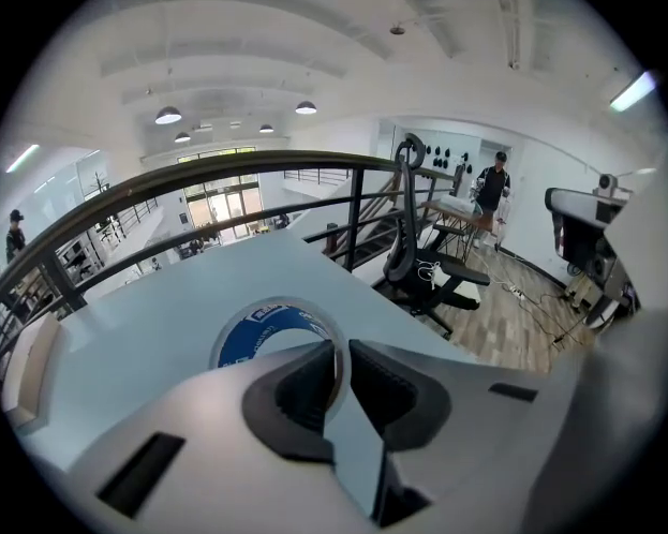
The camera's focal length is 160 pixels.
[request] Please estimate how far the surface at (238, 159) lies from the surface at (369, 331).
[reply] ~0.61 m
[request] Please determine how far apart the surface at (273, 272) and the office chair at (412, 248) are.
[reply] ~0.64 m
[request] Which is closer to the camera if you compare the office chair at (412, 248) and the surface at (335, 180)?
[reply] The office chair at (412, 248)
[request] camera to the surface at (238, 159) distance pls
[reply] ~0.42 m
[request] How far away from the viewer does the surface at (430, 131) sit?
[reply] ~3.48 m
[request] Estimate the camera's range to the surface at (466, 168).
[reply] ~3.34 m
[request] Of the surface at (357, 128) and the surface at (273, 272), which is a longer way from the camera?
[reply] The surface at (357, 128)
